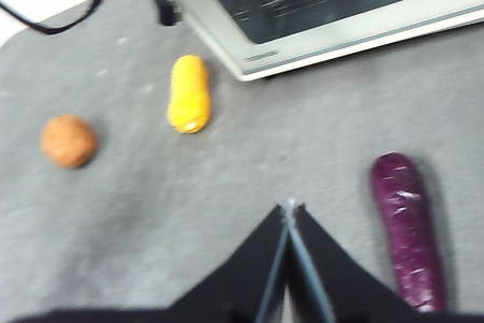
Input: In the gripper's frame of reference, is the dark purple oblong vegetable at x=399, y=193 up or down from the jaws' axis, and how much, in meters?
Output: down 0.107 m
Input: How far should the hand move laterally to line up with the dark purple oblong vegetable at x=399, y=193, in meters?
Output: right 0.079 m
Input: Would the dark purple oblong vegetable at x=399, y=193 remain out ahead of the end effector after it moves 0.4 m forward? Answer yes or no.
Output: no
